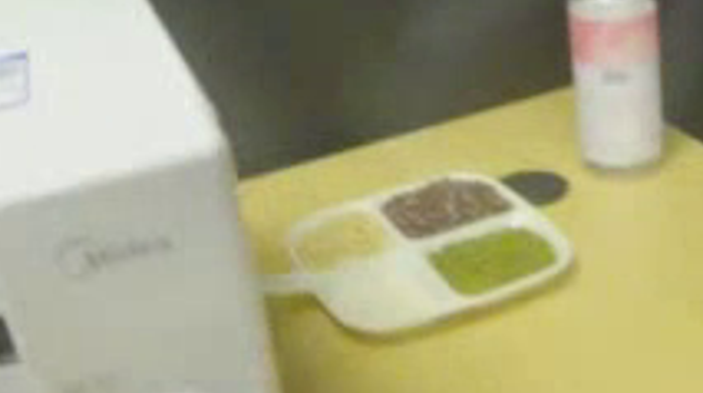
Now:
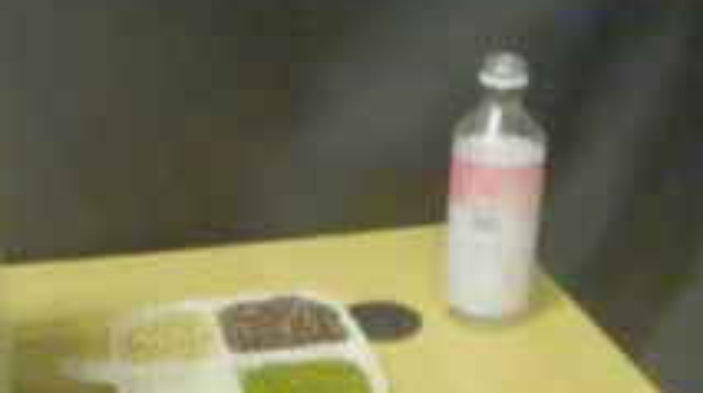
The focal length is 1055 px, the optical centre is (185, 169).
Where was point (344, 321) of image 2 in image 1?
[503, 194]
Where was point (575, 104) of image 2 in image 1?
out of view
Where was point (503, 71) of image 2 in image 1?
out of view
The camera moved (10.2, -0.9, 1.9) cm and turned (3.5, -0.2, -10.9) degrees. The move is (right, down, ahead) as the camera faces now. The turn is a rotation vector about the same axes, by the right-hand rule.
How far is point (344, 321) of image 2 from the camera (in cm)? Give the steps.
In image 1: (503, 194)
Lens distortion: too large to triangulate
Depth by eye ≈ 63.5 cm
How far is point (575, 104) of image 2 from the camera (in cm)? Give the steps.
In image 1: out of view, so can't triangulate
Depth by eye ≈ 73.4 cm
